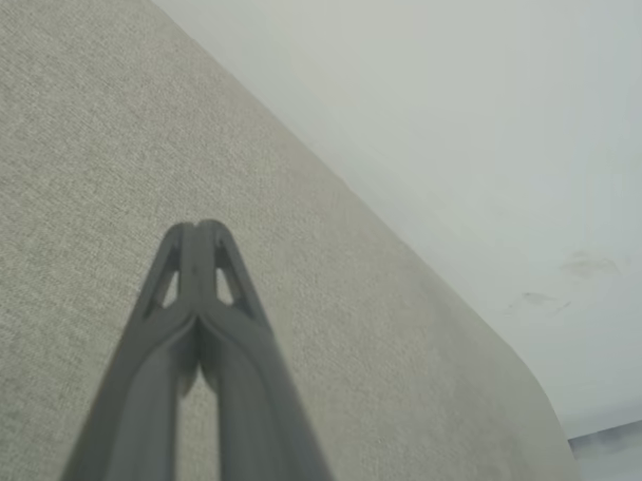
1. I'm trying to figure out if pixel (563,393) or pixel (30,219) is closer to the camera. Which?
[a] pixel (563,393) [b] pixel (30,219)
b
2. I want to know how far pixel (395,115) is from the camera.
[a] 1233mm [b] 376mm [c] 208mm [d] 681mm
d
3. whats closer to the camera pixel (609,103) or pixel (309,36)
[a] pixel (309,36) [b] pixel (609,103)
a
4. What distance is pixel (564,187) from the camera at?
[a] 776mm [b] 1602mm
a
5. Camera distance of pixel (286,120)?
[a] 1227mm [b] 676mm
b
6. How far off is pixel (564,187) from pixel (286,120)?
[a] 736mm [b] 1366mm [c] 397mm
c
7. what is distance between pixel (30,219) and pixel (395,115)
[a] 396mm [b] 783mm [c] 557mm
c
